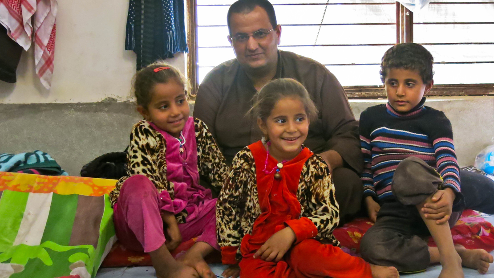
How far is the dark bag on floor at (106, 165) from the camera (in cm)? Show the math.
Edge pixels: (80, 170), (126, 170)
True span ~ 25.4 cm
Apparent span = 126 - 80 = 46 px
Focal length ~ 470 px
Distance = focal length * true span / apparent span = 470 * 25.4 / 46 = 259.5 cm
